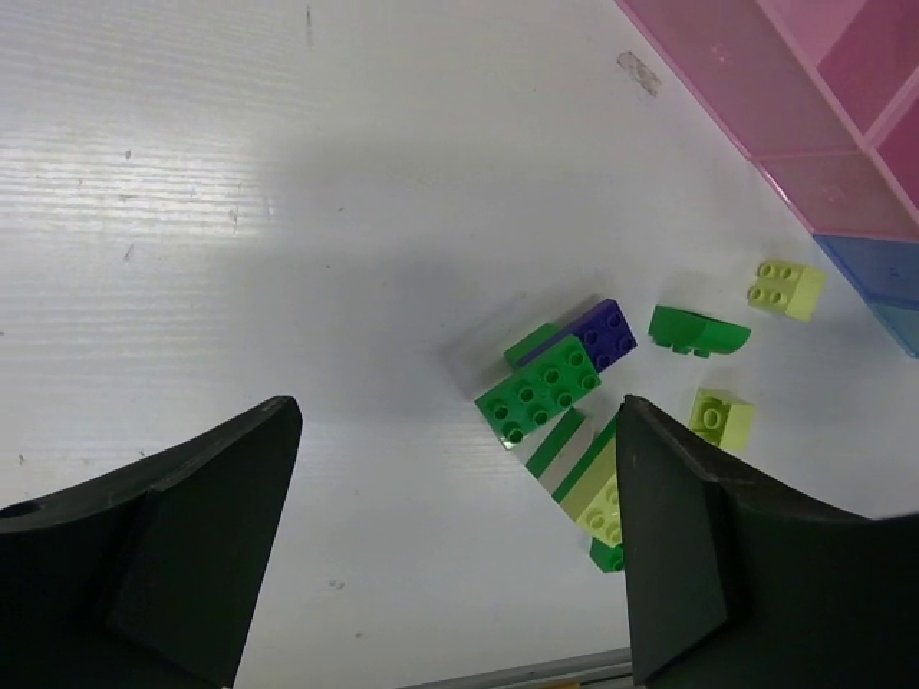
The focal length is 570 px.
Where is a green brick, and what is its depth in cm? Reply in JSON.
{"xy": [547, 330], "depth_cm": 32.1}
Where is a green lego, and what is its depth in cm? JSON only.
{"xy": [681, 330], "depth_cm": 32.1}
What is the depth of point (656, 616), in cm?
9.9
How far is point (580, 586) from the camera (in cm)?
38.4
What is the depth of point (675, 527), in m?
0.094
